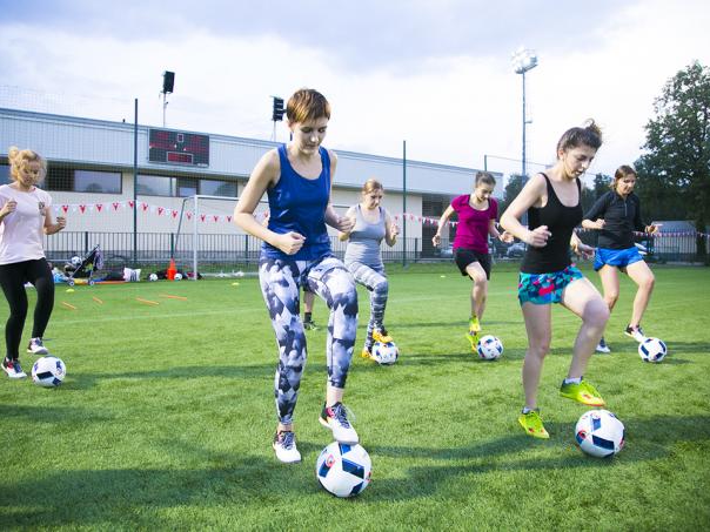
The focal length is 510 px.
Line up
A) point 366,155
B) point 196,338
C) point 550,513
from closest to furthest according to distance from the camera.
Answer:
point 550,513
point 196,338
point 366,155

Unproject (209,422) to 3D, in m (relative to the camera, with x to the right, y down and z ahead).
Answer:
(-1.04, 1.12, 3.60)

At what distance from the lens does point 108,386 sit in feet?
14.6

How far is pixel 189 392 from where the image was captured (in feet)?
14.1

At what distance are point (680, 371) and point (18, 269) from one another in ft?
22.1

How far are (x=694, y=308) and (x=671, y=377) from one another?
6762 millimetres

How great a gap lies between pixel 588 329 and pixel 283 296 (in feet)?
7.26

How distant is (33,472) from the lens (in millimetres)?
2742

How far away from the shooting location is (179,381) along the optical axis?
4.67 meters

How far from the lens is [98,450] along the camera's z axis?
307 centimetres

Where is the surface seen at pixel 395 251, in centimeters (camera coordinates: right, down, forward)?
(242, -84, 3045)

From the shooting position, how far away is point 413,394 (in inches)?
171

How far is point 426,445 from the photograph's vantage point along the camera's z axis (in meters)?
3.21

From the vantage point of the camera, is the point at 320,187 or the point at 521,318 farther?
the point at 521,318

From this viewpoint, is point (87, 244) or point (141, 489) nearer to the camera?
point (141, 489)

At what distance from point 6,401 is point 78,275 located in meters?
12.3

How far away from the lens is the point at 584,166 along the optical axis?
11.7ft

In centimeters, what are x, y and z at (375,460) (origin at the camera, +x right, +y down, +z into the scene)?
(12, 114, 298)

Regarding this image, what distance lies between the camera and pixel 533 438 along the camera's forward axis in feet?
11.1

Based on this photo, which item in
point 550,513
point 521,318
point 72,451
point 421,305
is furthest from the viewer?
point 421,305

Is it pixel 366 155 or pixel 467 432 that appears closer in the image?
pixel 467 432

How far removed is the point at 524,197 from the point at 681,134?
153 ft

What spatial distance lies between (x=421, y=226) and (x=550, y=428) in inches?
1162
